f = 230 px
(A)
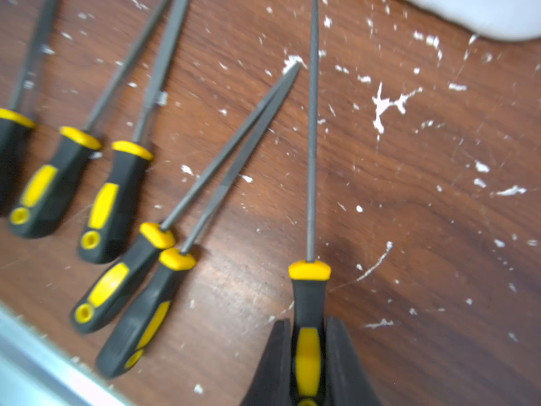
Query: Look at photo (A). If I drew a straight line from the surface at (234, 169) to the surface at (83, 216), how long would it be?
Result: The distance separating the surface at (234, 169) and the surface at (83, 216) is roughly 0.098 metres.
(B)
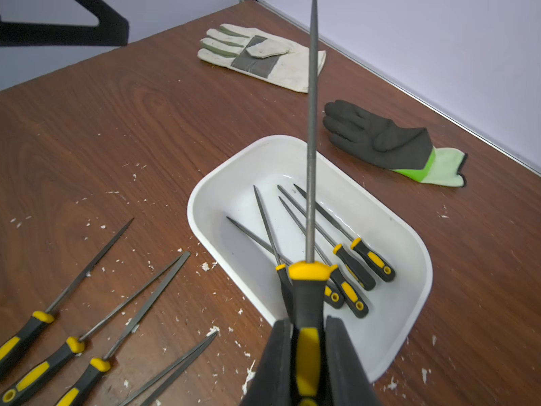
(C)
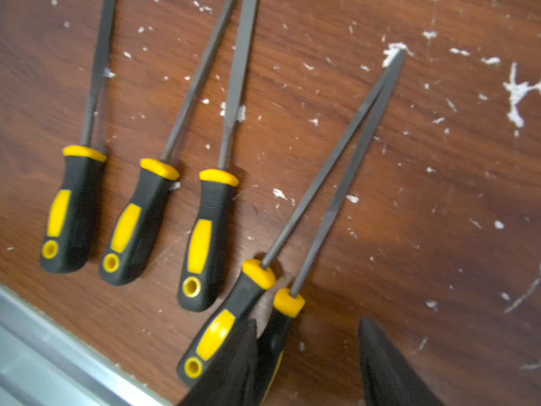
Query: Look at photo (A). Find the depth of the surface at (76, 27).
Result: The range from the camera to the surface at (76, 27) is 0.172 metres.
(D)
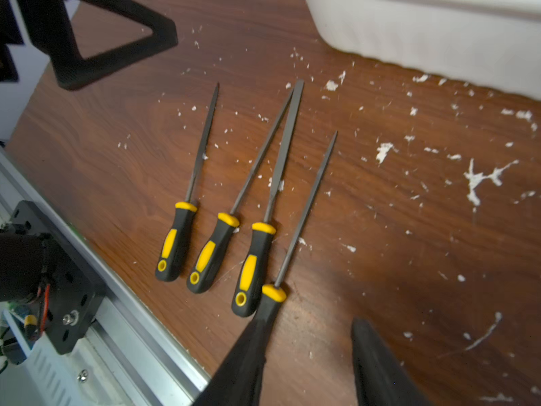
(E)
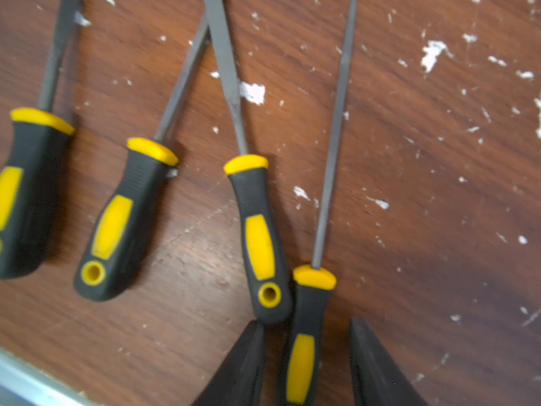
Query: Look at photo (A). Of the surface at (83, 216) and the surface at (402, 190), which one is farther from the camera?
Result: Of the surface at (402, 190) and the surface at (83, 216), the more distant from the viewpoint is the surface at (83, 216).
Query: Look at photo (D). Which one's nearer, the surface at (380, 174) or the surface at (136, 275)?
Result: Comparing how far the surface at (380, 174) and the surface at (136, 275) are from the camera, the nearer is the surface at (380, 174).
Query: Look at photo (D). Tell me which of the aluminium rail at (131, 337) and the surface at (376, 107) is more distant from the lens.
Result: Comparing the surface at (376, 107) and the aluminium rail at (131, 337), the more distant object is the aluminium rail at (131, 337).
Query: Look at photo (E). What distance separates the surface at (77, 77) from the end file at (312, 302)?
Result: The Euclidean distance from the surface at (77, 77) to the end file at (312, 302) measures 0.144 metres.
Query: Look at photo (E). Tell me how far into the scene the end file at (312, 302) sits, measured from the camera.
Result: Along the camera's viewing axis, the end file at (312, 302) is 0.091 metres out.
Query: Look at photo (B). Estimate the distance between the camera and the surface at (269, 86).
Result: From where the picture was taken, the surface at (269, 86) is about 0.479 metres away.
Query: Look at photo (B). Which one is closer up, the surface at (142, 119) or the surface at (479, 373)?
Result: Between the surface at (142, 119) and the surface at (479, 373), the one more in the foreground is the surface at (479, 373).
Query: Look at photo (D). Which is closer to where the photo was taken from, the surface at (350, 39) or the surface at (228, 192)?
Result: Weighing the surface at (350, 39) against the surface at (228, 192) for camera distance, the nearer is the surface at (350, 39).
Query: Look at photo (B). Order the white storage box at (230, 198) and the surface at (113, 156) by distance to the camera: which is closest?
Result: Of the white storage box at (230, 198) and the surface at (113, 156), nearest the camera position is the white storage box at (230, 198).
